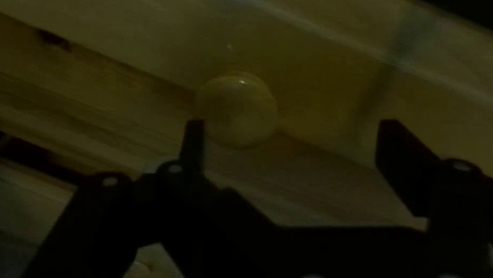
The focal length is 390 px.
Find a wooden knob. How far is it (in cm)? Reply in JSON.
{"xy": [240, 110], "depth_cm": 20.1}
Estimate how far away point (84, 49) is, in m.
0.221
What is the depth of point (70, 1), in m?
0.201
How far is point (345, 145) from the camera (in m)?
0.222
